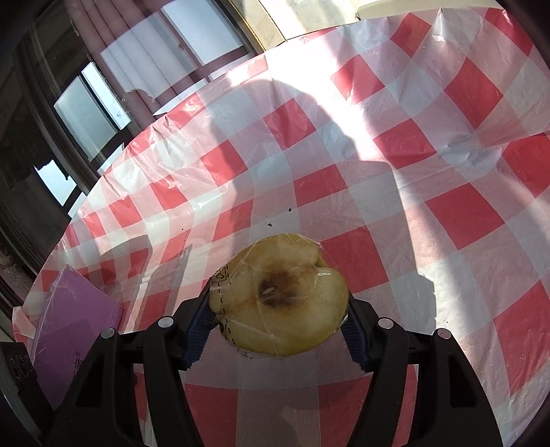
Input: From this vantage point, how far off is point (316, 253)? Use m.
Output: I'd estimate 0.102 m.
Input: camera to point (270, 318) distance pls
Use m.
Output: Close to 0.085 m.
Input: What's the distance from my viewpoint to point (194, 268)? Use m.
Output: 0.236 m from the camera.
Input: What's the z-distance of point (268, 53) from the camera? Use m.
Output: Roughly 0.205 m from the viewpoint.
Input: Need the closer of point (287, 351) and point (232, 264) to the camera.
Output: Closer: point (287, 351)
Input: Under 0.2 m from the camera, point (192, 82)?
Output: No
